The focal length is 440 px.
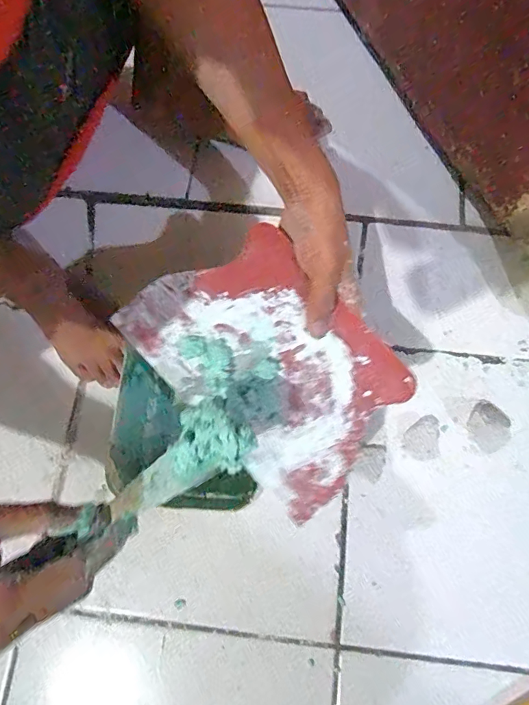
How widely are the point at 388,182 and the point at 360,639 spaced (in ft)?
1.524

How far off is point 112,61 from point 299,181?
259 millimetres

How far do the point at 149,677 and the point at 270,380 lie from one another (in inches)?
12.12

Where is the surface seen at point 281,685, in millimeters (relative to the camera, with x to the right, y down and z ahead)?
(15, 303, 403)

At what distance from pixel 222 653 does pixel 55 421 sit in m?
0.290

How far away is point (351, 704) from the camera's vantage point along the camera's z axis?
15.70 inches

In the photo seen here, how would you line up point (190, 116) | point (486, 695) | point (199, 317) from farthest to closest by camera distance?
point (190, 116), point (486, 695), point (199, 317)

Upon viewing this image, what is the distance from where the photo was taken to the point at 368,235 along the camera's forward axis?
480 mm

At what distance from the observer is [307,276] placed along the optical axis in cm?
35.3

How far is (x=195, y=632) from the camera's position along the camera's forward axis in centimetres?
41.9

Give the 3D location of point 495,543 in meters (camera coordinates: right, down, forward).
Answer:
(0.226, 0.187, 0.434)

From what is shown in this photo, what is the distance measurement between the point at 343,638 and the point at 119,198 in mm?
504

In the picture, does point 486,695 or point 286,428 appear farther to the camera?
point 486,695

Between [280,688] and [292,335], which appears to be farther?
[280,688]

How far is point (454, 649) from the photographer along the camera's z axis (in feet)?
1.327

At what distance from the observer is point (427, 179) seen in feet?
1.616

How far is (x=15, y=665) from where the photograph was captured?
1.354ft

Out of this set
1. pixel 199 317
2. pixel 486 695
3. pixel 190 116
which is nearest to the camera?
pixel 199 317

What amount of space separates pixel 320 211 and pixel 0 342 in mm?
398

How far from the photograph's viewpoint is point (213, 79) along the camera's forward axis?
336 millimetres

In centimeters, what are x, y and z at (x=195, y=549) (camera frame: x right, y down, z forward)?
(-6.8, 19.5, 44.0)

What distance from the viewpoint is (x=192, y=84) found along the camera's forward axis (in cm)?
46.2

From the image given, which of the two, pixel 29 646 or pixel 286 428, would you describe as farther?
pixel 29 646
